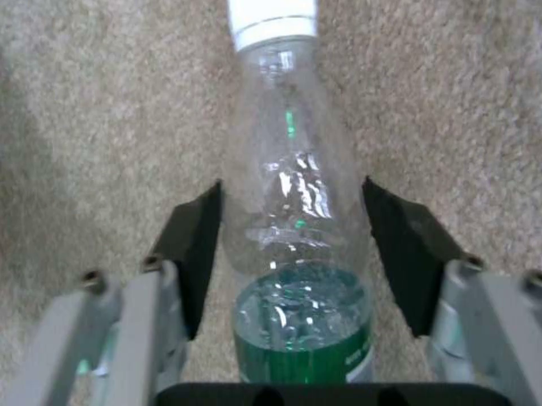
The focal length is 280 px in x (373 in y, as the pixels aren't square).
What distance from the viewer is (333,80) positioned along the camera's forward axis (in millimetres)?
126

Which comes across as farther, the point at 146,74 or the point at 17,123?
the point at 17,123

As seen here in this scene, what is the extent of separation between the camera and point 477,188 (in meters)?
0.12

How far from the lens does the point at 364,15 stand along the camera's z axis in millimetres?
117

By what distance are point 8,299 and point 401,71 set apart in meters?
0.30

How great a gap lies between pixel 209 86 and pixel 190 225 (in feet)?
0.22

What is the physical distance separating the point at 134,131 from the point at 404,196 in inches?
5.74

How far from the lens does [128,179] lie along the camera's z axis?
16.5 centimetres

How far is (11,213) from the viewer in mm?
195

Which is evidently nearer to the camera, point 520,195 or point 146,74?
point 520,195

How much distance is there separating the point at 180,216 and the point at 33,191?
153 millimetres

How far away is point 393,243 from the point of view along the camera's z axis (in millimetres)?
102

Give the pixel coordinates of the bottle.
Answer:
(294, 226)

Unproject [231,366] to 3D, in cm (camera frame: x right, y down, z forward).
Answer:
(-2.6, 8.0, 17.9)

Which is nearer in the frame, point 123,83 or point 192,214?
point 192,214

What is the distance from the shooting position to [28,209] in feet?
0.62

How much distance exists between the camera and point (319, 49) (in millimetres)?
125

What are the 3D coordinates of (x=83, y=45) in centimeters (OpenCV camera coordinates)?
(-10.4, -6.6, 15.3)
